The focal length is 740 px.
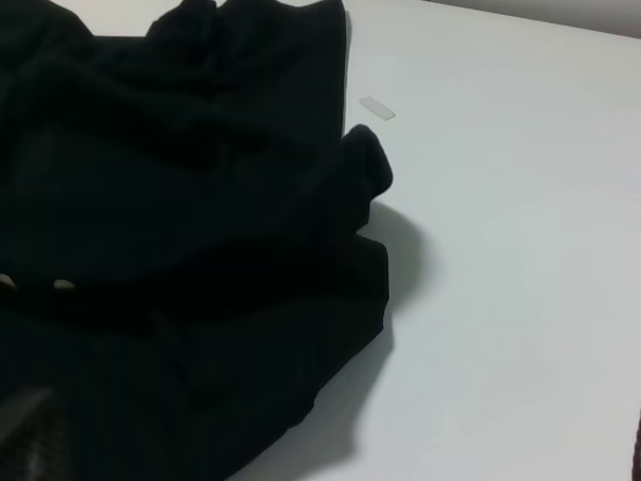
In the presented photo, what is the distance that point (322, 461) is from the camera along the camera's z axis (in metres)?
0.393

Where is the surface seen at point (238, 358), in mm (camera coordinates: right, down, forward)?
(-46, 67, 416)

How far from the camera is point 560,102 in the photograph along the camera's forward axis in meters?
0.597

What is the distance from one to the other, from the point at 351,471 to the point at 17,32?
421 mm

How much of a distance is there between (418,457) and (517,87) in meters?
0.339

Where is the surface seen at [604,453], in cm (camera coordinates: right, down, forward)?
(15.3, 11.4, 39.8)

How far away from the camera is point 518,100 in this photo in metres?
0.599

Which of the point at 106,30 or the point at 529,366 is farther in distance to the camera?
the point at 106,30

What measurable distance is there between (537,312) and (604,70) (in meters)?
0.270

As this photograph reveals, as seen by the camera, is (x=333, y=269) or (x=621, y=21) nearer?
(x=333, y=269)

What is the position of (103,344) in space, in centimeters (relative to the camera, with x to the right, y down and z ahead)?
(-12.6, 6.0, 43.2)

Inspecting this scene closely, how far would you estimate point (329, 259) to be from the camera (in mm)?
446

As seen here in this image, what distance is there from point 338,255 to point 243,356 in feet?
0.274

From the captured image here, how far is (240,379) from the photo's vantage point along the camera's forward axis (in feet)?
1.326

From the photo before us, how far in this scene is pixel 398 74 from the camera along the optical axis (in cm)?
61.9

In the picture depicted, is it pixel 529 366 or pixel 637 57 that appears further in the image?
pixel 637 57

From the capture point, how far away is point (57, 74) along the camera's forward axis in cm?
50.3

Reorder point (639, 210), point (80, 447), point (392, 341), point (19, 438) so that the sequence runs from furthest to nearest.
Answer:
point (639, 210) > point (392, 341) > point (80, 447) > point (19, 438)

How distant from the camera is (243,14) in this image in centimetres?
57.5

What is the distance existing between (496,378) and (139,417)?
202 millimetres

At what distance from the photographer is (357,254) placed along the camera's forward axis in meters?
0.451

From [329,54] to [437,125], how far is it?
0.327ft

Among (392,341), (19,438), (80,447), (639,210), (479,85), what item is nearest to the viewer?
(19,438)
